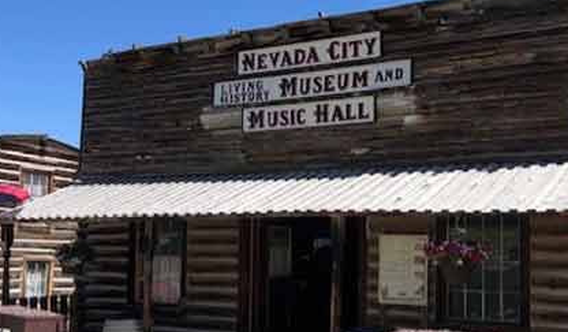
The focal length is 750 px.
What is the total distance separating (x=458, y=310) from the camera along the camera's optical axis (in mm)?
9530

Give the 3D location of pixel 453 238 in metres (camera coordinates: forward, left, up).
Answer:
(9.48, -2.17, -0.92)

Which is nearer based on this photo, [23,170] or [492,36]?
[492,36]

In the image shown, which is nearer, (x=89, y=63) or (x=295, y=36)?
(x=295, y=36)

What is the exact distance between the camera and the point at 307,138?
11.4 m

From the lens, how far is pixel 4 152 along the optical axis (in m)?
19.6

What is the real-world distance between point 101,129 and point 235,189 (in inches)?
154

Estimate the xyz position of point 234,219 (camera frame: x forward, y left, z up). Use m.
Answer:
(11.69, 0.77, -0.83)

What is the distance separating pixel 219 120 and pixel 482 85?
4.36 m

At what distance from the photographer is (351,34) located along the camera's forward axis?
11.2 metres

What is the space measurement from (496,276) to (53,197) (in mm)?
7428

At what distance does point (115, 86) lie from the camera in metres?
13.7

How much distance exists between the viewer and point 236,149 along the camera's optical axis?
12.1m

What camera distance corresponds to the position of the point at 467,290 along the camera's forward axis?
9.50 metres

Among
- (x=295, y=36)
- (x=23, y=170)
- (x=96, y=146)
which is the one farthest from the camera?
(x=23, y=170)

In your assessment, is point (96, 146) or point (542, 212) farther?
point (96, 146)

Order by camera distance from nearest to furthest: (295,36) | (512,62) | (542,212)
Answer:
(542,212) < (512,62) < (295,36)

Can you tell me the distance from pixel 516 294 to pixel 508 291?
0.11m

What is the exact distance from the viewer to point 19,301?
1197 centimetres

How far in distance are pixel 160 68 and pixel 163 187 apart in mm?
2310

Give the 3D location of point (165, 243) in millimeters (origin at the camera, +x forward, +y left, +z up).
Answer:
(12412, 1947, -1285)

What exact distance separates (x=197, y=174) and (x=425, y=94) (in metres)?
4.07

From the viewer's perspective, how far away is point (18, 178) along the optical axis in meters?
19.9
